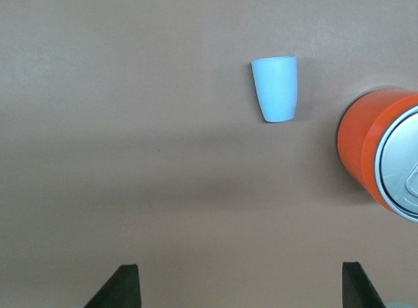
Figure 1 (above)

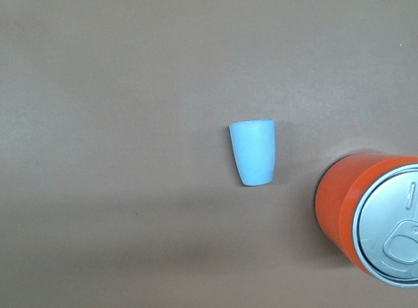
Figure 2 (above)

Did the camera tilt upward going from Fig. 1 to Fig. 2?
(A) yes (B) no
A
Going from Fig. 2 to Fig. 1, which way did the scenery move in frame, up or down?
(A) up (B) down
A
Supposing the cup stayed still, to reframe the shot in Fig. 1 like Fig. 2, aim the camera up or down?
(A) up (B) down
A
